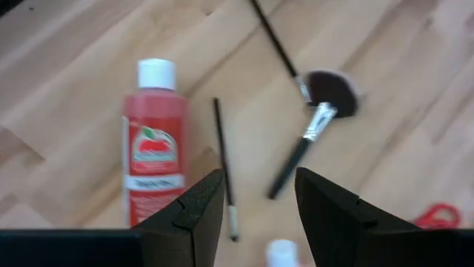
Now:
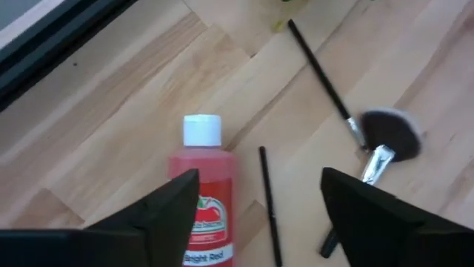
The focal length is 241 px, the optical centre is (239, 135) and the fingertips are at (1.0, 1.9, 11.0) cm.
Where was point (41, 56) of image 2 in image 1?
out of view
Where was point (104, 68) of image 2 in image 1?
[63, 14]
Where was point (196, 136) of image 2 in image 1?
[150, 78]
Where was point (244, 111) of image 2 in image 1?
[199, 64]
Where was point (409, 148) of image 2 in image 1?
[349, 106]
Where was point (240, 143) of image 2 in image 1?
[195, 94]
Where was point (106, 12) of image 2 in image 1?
out of view
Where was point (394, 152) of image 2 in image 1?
[336, 109]
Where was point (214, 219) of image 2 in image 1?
[165, 151]
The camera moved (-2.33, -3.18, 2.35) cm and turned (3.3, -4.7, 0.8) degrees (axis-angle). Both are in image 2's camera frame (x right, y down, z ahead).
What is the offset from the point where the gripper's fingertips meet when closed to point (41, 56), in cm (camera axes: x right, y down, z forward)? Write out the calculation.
In image 1: out of view, so can't triangulate
Depth by eye ≈ 16.4 cm
Right of the camera ≈ -13.6 cm
Down from the camera ≈ -5.5 cm
From the fingertips = (right, down, depth) − fingertips = (-13.6, -5.5, 16.4) − (1.0, 1.9, 11.0) = (-14.6, -7.4, 5.4) cm
Between the fingers? no
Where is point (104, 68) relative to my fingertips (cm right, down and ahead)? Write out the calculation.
In image 1: (63, 14)
Lens distortion: small
Corrected for the turn = (63, 14) rotated by (-3.3, 4.7, -0.8) degrees = (94, 39)
Disparity in y = 39 − 68 = -29 px
Pixels from centre = 39 − 135 = -96 px
Depth = (focal length × move down − pixels from centre × move ahead) / disparity = (241 × (-3.18) − (-96) × 2.35) / (-29) = (-766.38 − (-225.6)) / (-29) = -540.78 / (-29) = 18.6 cm
Right of the camera = (x − centre x) × depth / focal length = (104 − 239) × 18.6 / 241 = -10.4 cm
Down from the camera = (y − centre y) × depth / focal length = (68 − 135) × 18.6 / 241 = -5.2 cm
From the fingertips = (right, down, depth) − fingertips = (-10.4, -5.2, 18.6) − (1.0, 1.9, 11.0) = (-11.4, -7.1, 7.6) cm
Between the fingers? no
